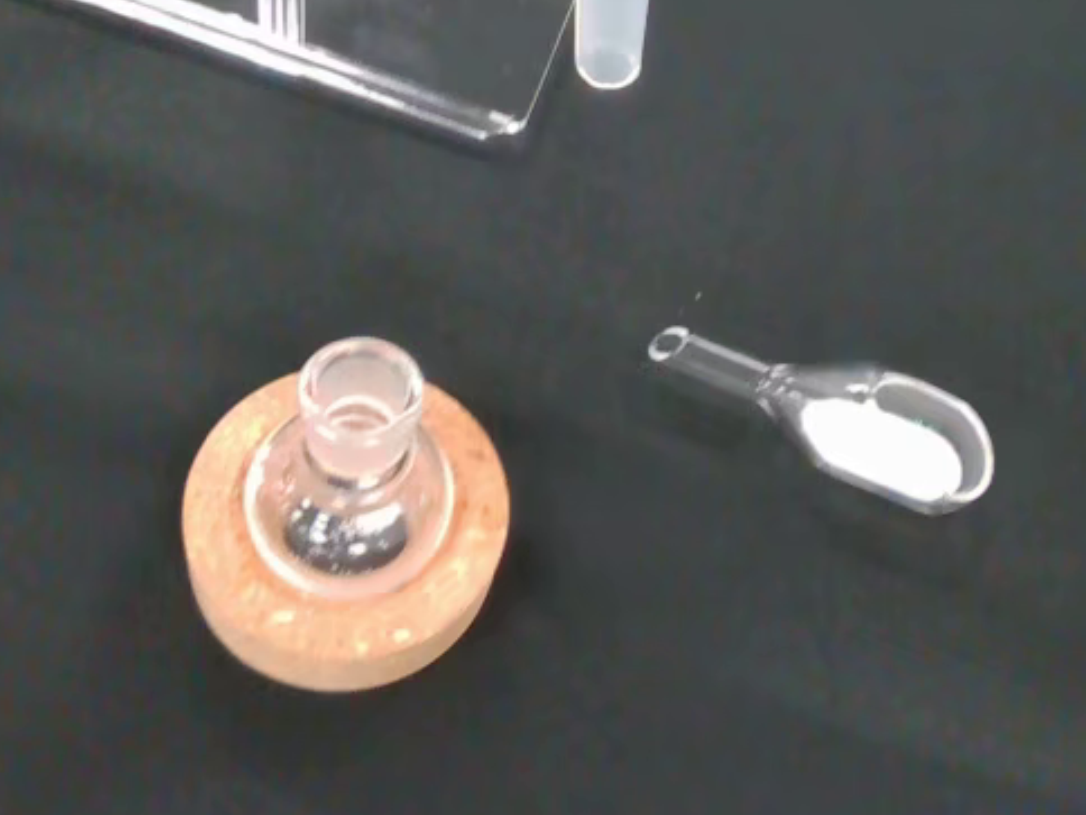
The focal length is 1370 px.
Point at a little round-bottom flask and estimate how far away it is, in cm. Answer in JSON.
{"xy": [351, 483], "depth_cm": 30.9}
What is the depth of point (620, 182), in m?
0.452
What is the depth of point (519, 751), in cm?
35.0
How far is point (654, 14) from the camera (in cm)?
49.5
